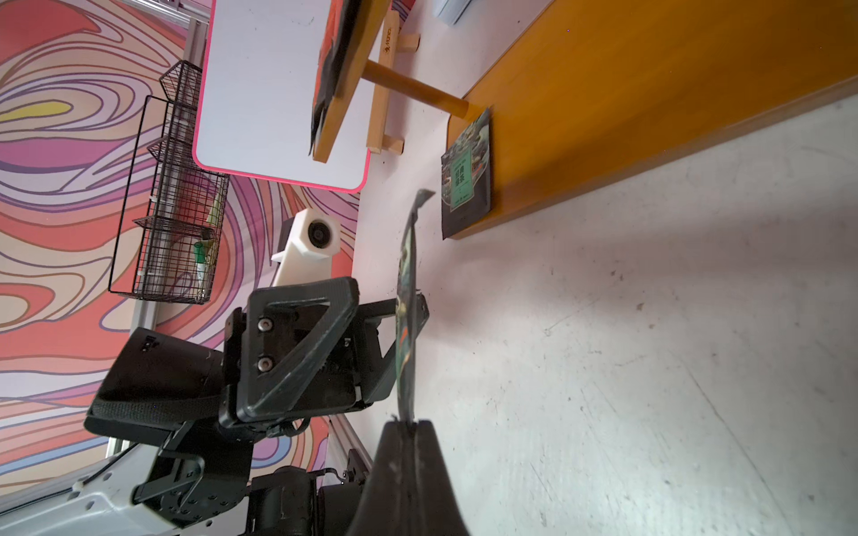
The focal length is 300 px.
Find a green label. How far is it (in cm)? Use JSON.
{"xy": [460, 170], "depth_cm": 28.1}
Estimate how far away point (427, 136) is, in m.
0.400
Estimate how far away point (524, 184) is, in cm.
21.3
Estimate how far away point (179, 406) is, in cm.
19.2
